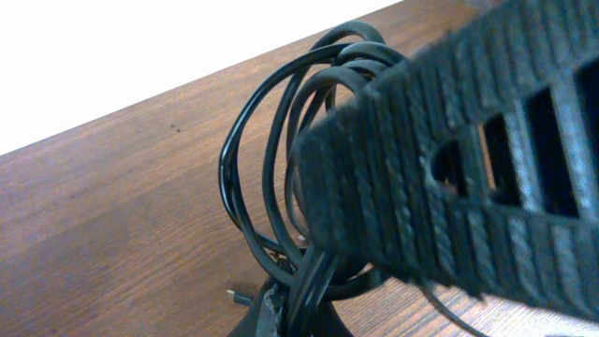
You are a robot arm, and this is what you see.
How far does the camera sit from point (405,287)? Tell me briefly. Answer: Point (405,287) is at a depth of 10.4 in.
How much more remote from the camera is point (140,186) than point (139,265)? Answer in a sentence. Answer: Subtracting the depth of point (139,265) from that of point (140,186) gives 2.0 in.
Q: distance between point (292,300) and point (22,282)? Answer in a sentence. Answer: A string stretched from point (292,300) to point (22,282) would measure 13.0 in.
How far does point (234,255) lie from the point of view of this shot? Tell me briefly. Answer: The camera depth at point (234,255) is 11.2 in.
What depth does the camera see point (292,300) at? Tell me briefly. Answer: From the lens, point (292,300) is about 2.7 in away.
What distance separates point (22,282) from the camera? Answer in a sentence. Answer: From the viewpoint of this photo, point (22,282) is 10.7 in away.
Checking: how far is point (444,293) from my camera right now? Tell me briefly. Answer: The range from the camera to point (444,293) is 10.3 in.
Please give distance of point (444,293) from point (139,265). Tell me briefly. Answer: The straight-line distance between point (444,293) and point (139,265) is 10.8 in.
